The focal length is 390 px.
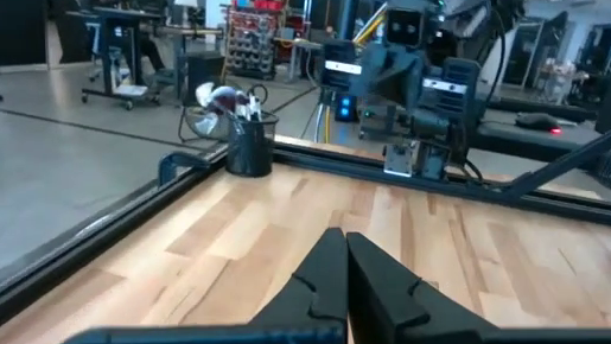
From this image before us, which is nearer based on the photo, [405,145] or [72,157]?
[405,145]

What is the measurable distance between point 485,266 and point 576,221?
0.287 meters

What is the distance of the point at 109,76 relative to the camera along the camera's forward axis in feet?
13.647

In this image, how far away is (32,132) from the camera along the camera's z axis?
314.1cm

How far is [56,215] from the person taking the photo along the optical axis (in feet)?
6.669

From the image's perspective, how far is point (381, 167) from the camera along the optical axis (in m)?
0.729

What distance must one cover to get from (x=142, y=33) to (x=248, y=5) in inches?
49.64

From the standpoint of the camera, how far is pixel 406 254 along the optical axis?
1.577 ft

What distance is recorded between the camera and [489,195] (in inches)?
26.10

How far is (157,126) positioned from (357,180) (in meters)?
3.350

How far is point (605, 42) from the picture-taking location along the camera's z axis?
370.1 centimetres

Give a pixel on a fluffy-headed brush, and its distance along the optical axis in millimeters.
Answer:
(216, 97), 667 millimeters

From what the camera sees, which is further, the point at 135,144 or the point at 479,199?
the point at 135,144

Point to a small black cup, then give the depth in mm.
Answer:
[248,151], 648 mm

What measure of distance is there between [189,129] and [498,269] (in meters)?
3.461

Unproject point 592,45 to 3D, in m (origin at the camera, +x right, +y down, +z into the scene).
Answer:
(2.865, -1.261, 3.754)

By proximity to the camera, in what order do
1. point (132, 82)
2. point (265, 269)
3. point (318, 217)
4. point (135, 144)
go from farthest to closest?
point (132, 82), point (135, 144), point (318, 217), point (265, 269)

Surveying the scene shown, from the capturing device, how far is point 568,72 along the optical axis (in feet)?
12.510

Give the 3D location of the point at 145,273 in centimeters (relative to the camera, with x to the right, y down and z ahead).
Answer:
(-16.2, 10.3, 39.0)
